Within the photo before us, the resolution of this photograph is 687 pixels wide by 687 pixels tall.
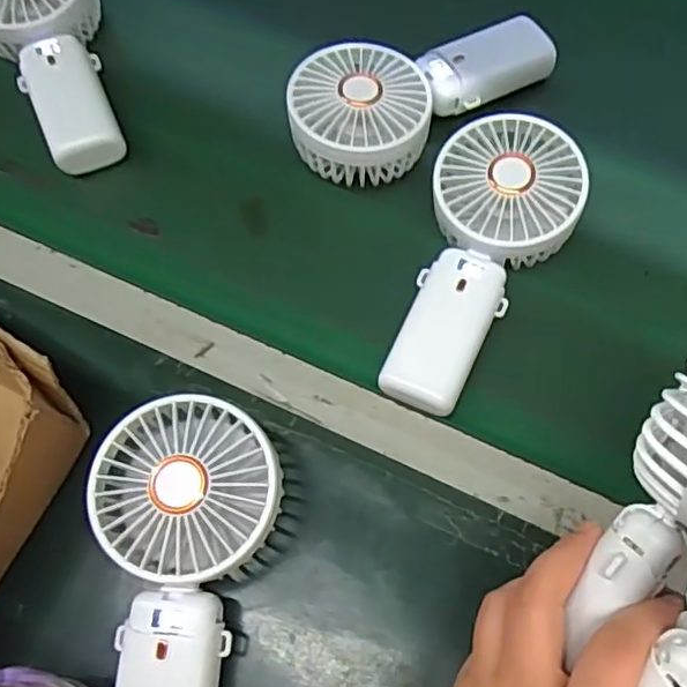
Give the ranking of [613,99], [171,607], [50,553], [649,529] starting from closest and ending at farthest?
1. [649,529]
2. [171,607]
3. [50,553]
4. [613,99]

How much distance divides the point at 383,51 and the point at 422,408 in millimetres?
233

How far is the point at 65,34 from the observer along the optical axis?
496mm

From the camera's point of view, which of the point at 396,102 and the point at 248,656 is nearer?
the point at 248,656

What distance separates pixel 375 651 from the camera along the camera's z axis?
32.1cm

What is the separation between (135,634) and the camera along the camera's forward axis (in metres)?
0.307

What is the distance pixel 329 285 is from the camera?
1.395 ft

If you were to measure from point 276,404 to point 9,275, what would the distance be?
186 millimetres

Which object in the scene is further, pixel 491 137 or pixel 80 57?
pixel 80 57

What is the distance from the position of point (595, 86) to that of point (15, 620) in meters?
0.488

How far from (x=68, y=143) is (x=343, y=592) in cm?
32.7

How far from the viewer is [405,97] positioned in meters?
0.435

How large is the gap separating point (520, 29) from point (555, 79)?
42 millimetres

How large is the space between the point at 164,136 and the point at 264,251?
120mm

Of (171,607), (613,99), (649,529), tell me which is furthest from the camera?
(613,99)

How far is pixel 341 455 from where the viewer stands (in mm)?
365

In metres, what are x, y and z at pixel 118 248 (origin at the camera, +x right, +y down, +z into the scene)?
(-0.139, -0.057, 0.444)

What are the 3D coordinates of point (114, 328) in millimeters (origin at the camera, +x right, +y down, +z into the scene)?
(-129, -7, 402)

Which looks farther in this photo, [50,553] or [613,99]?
[613,99]

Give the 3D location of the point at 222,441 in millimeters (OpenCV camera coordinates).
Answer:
(-58, 48, 330)

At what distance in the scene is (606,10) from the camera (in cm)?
51.4

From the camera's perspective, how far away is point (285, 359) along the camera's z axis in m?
0.400

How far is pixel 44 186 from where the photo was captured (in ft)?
1.572
